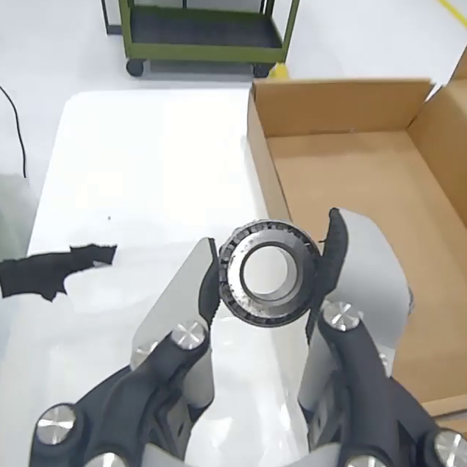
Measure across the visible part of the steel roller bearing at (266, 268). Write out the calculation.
Real size ≈ 3.8 cm
Opposite edges: (257, 326), (275, 220)
Size in pixels = sqrt((275 - 257)^2 + (326 - 220)^2) = 108 px
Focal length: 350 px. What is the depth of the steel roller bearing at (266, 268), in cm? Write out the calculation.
Distance from the camera = focal length * real size / size in pixels = 350 * 3.8 / 108 = 12.3 cm
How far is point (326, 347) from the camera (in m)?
0.084
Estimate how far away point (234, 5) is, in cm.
149.8
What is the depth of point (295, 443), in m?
0.239
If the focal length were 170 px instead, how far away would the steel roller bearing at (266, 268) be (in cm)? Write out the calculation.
Distance from the camera = focal length * real size / size in pixels = 170 * 3.8 / 108 = 6.0 cm
